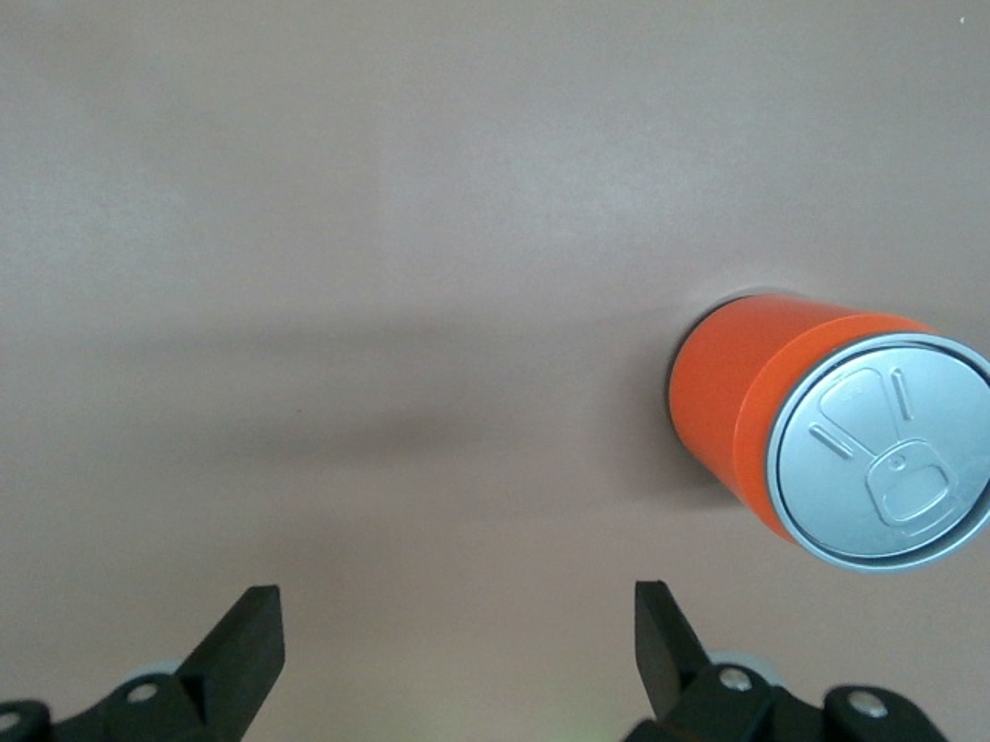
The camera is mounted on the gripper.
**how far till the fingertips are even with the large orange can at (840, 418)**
Approximately 21.8 centimeters.

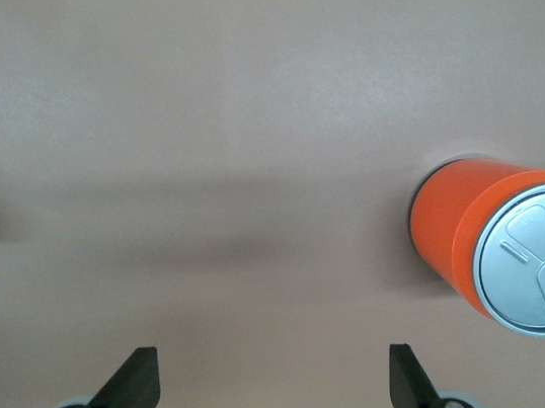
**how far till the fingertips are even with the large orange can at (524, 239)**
Approximately 22.5 centimeters.

